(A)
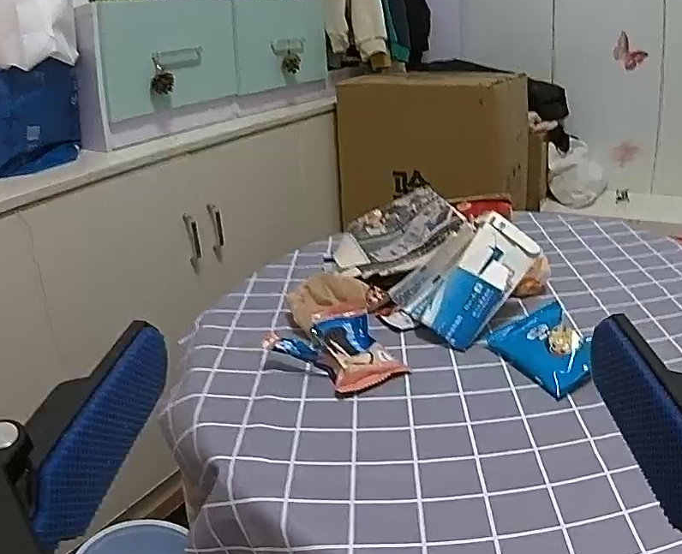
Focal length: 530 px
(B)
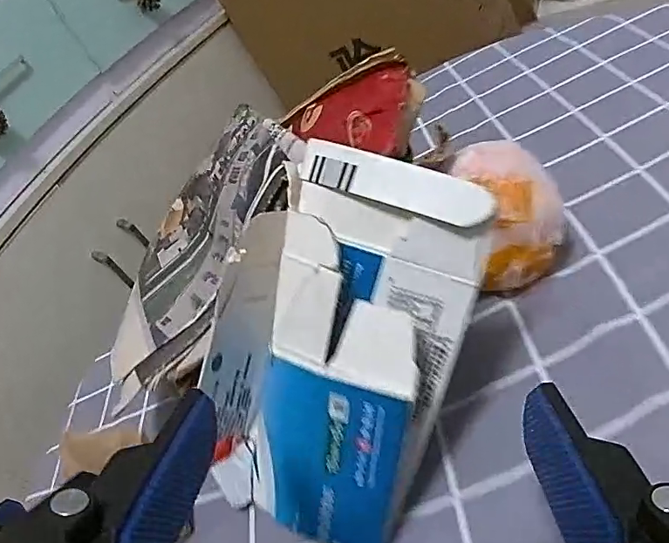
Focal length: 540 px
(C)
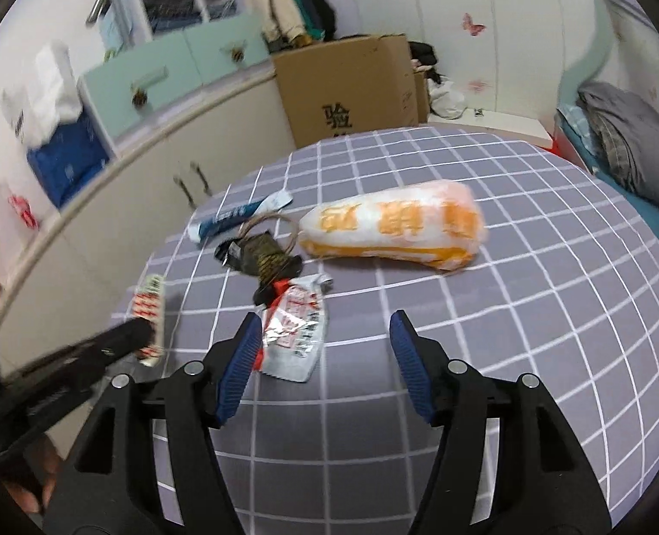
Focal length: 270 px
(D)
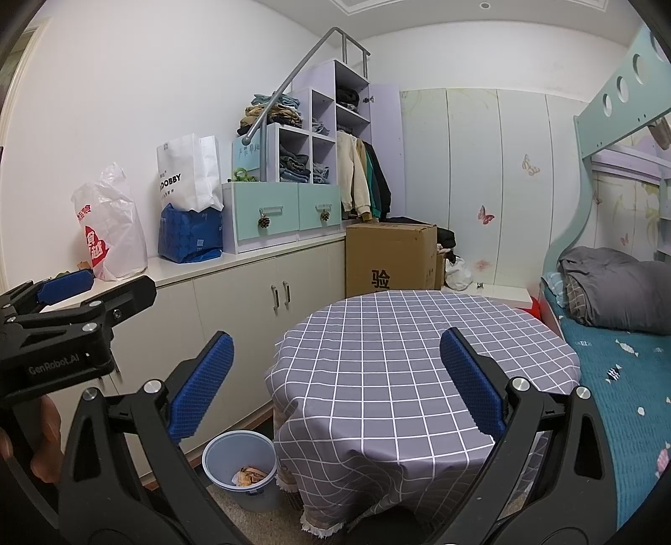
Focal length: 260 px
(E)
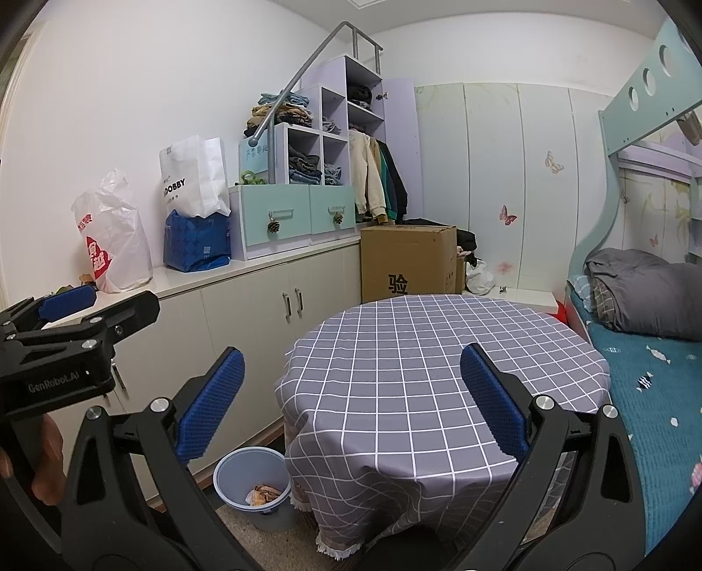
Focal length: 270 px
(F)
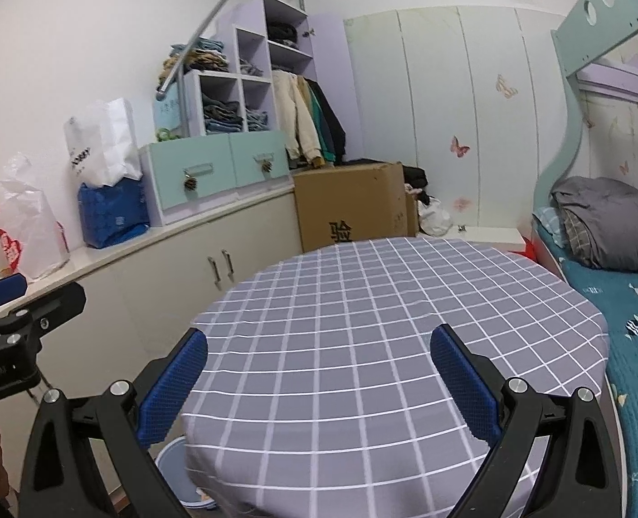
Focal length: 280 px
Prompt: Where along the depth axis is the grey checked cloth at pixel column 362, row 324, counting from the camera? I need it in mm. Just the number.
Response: 337

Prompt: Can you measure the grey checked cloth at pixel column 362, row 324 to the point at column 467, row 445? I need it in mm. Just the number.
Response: 201

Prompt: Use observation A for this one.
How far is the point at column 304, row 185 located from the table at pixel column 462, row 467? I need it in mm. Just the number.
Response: 1099

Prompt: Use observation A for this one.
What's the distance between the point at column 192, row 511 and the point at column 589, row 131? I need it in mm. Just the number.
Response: 1747

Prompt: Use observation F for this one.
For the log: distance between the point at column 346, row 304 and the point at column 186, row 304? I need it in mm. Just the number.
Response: 666

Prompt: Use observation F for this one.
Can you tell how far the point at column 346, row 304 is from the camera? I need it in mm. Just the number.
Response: 387

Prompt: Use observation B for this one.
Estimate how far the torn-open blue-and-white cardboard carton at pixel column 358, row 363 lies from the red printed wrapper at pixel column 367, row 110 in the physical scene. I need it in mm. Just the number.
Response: 111

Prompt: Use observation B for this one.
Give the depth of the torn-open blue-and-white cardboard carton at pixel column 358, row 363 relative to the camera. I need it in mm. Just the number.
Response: 137

